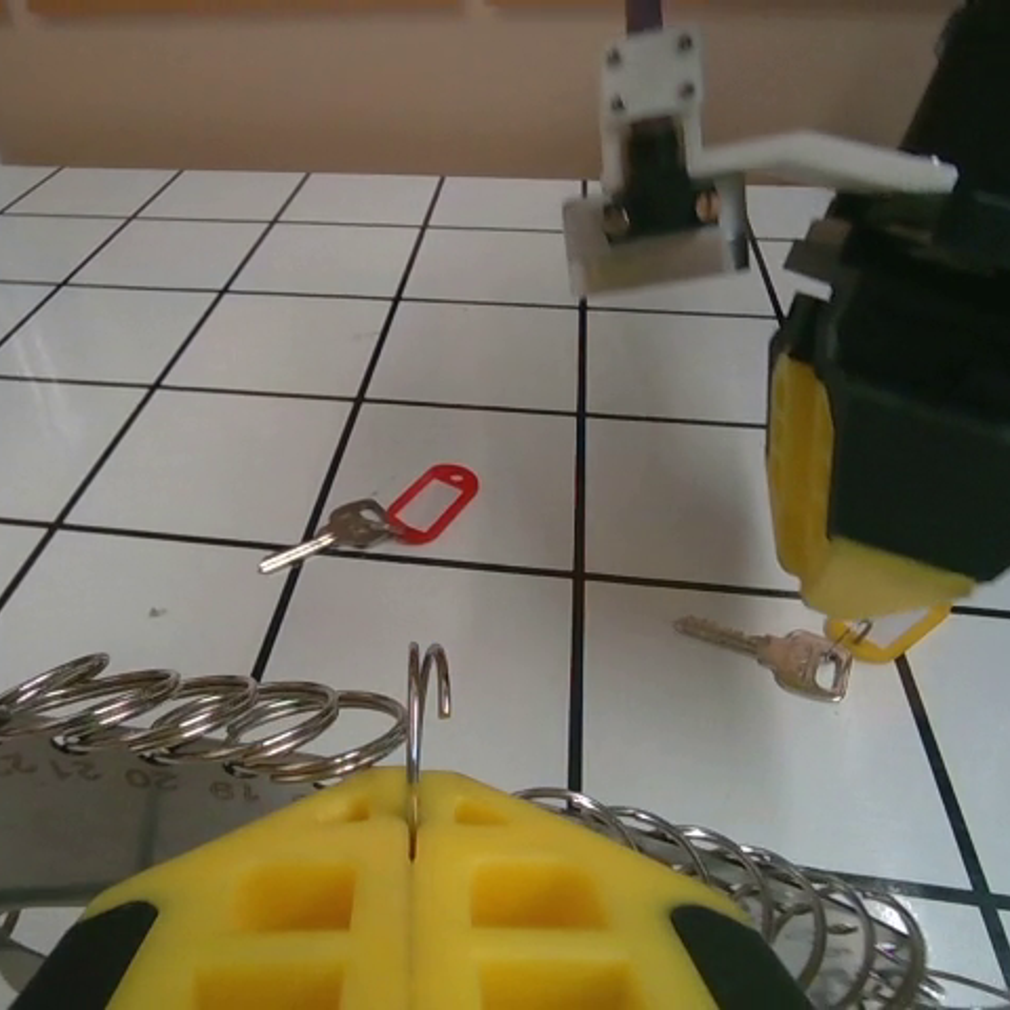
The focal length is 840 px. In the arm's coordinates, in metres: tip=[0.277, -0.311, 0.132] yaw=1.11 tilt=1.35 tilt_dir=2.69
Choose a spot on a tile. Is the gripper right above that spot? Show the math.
Tile: at (830, 783)
Going straight down, the gripper lands: below the picture
Offset right in the picture ≈ 0.110 m
Offset up in the picture ≈ 0.079 m
Picture right, in the arm's axes = (cos(yaw), sin(yaw)) = (cos(1.11), sin(1.11)) = (0.445, 0.896)
Picture up, in the arm's axes = (-sin(yaw), cos(yaw)) = (-0.896, 0.445)
Move = offset right × picture right + offset up × picture up = 0.110 × (0.445, 0.896) + 0.079 × (-0.896, 0.445) = (-0.022, 0.134) m
Goal = tip + move = (0.277, -0.311) + (-0.022, 0.134) = (0.255, -0.177) m
Distance to move = √((-0.022)² + 0.134²) = 0.136 m
Lined up (within 0.02 m)? 0.136 ≥ 0.02, so no
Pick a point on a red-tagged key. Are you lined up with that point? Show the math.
Red-tagged key: at (451, 474)
Going straight down, the gripper lands: below the picture
Offset right in the picture ≈ 0.011 m
Offset up in the picture ≈ 0.221 m
Picture right, in the arm's axes = (cos(yaw), sin(yaw)) = (cos(1.11), sin(1.11)) = (0.445, 0.896)
Picture up, in the arm's axes = (-sin(yaw), cos(yaw)) = (-0.896, 0.445)
Move = offset right × picture right + offset up × picture up = 0.011 × (0.445, 0.896) + 0.221 × (-0.896, 0.445) = (-0.193, 0.108) m
Goal = tip + move = (0.277, -0.311) + (-0.193, 0.108) = (0.084, -0.203) m
Distance to move = √((-0.193)² + 0.108²) = 0.221 m
Lined up (within 0.02 m)? 0.221 ≥ 0.02, so no
